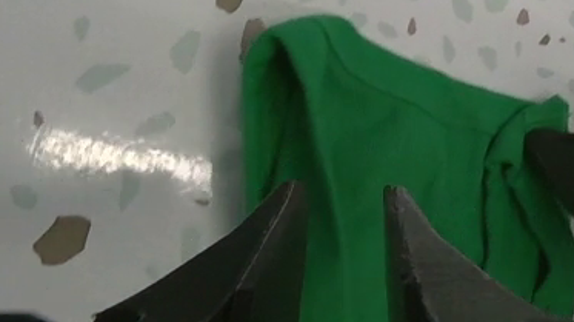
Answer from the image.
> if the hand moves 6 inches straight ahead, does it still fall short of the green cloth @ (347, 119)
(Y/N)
N
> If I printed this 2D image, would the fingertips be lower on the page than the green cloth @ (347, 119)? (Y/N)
Y
